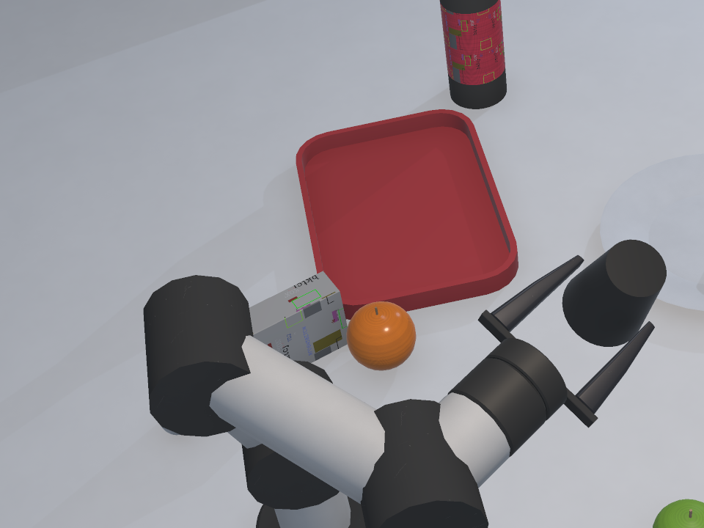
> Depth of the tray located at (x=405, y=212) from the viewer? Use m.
1.58 m.
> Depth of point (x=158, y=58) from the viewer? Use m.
1.89 m.
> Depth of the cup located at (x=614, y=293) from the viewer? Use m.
1.05 m.
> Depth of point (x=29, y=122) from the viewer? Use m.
1.82 m.
